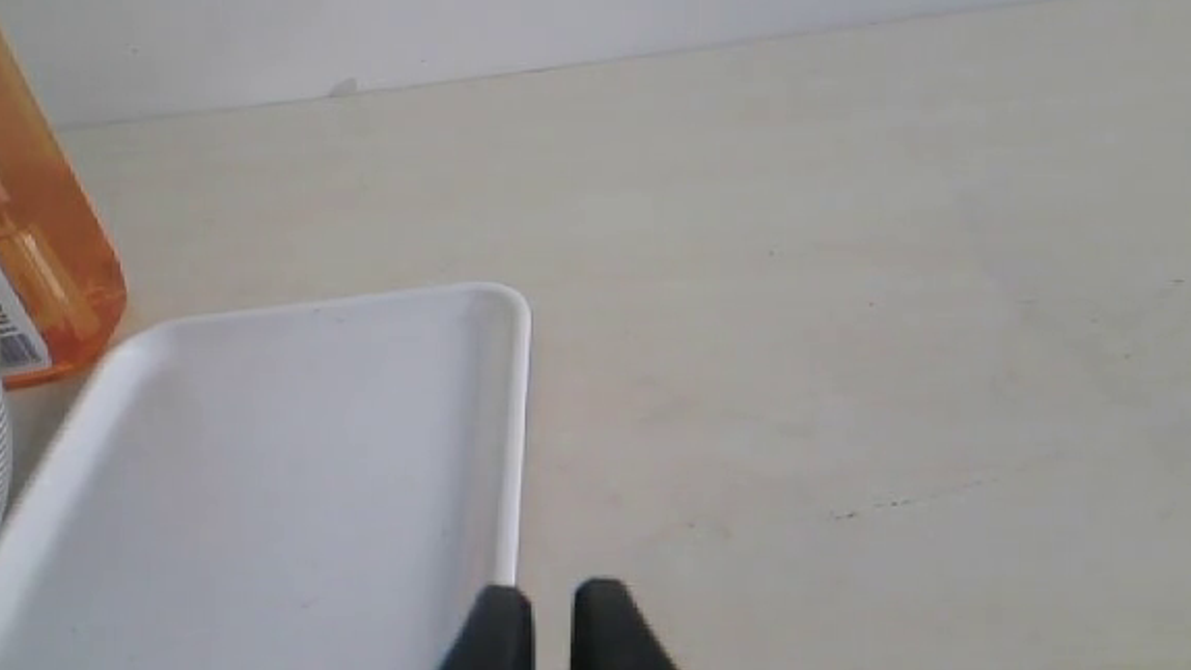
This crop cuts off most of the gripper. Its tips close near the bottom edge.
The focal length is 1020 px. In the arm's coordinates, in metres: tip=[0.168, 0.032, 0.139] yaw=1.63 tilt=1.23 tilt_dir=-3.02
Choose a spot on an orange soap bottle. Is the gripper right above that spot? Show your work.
Orange soap bottle: pixel (3, 198)
Going straight down, the gripper lands: below the picture
Gap right in the picture ≈ -0.239 m
Gap up in the picture ≈ 0.305 m
Picture right, in the arm's axes = (cos(yaw), sin(yaw)) = (cos(1.63), sin(1.63)) = (-0.059, 0.998)
Picture up, in the arm's axes = (-sin(yaw), cos(yaw)) = (-0.998, -0.059)
Move = gap right × picture right + gap up × picture up = -0.239 × (-0.059, 0.998) + 0.305 × (-0.998, -0.059) = (-0.290, -0.257) m
Goal = tip + move = (0.168, 0.032) + (-0.290, -0.257) = (-0.122, -0.225) m
Distance to move = √((-0.290)² + (-0.257)²) = 0.387 m
Lined up (within 0.02 m)? 0.387 ≥ 0.02, so no
